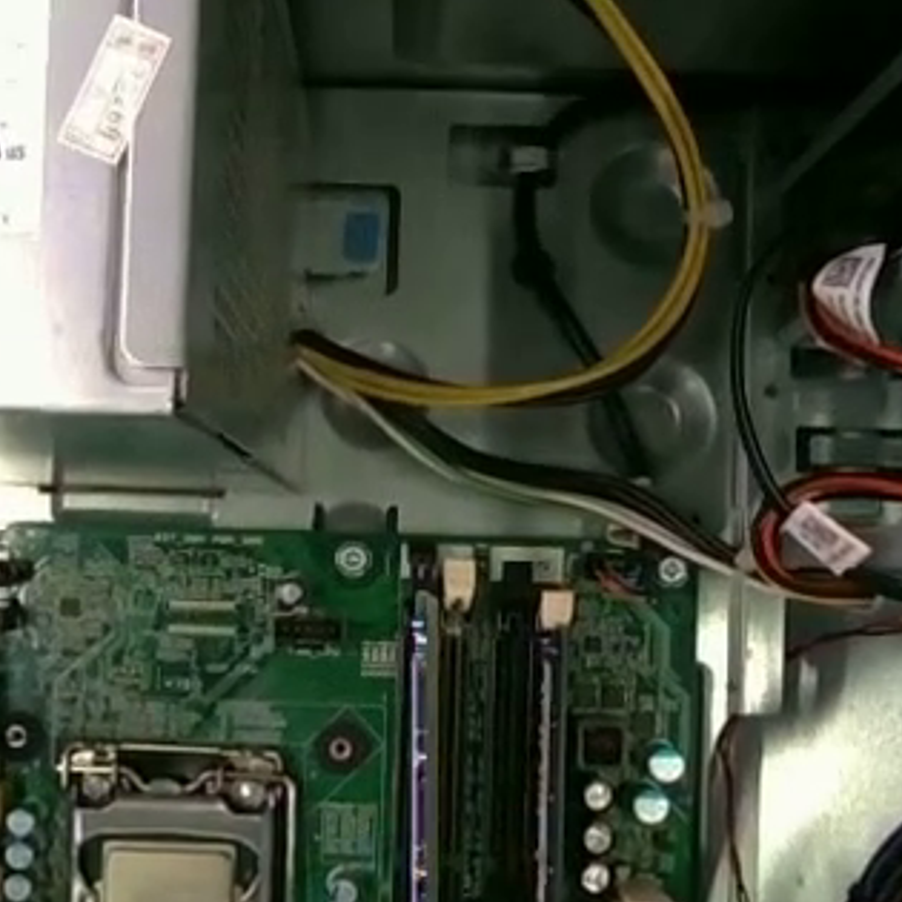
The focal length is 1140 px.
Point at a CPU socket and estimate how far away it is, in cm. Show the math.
Pixel: (178, 840)
Endpoints: (73, 894), (282, 894)
Size in the image = 282 − 73 = 209 px
True size ≈ 4.7 cm
Depth = focal length × true size ÷ size in the image = 1140 × 4.7 ÷ 209 = 25.6 cm
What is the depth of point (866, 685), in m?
0.270
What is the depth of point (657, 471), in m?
0.268
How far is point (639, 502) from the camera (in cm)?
25.3
